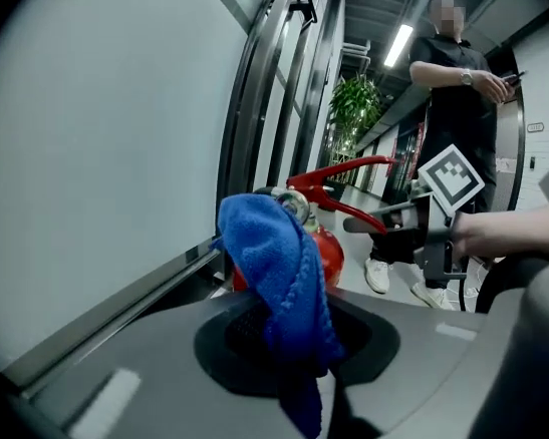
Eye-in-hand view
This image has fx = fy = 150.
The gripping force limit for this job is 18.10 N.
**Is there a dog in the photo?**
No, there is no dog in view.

**Which is the closer of the two, the spot at pixel column 190, row 176 or the spot at pixel column 209, row 207?**
the spot at pixel column 190, row 176

**How distant is the cloth at column 273, row 270 from the spot at pixel column 357, row 99, in centimetres?**
207.1 cm

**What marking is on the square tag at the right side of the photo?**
A black-and-white blocky square pattern

**Compute the depth of the spot at pixel column 357, row 99 in camera coordinates. (Unit: centimetres)**
128.5 cm

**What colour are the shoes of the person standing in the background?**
White

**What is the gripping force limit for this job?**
18.10 N

**For this image, determine the depth of the cloth at column 273, row 270. (Unit: centimetres)**
9.3 cm

